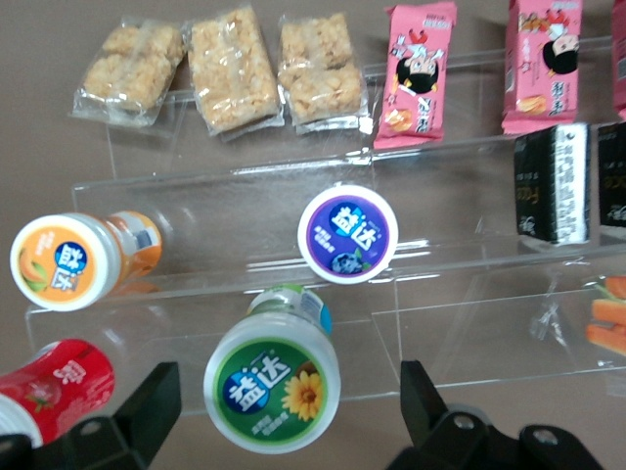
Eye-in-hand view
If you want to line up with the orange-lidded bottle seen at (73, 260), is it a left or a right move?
Left
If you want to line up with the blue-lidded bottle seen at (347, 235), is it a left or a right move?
Right
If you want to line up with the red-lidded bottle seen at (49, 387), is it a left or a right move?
Left
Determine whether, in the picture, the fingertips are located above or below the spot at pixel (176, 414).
Above
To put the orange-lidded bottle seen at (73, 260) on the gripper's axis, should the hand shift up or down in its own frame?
Up
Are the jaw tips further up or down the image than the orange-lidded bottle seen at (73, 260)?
Down
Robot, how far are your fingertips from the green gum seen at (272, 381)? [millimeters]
Approximately 11 millimeters
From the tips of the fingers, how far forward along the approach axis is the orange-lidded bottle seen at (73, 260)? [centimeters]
Approximately 5.6 centimeters
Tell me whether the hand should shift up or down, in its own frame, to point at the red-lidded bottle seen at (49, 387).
Down
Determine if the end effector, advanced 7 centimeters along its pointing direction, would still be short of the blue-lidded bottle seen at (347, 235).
No
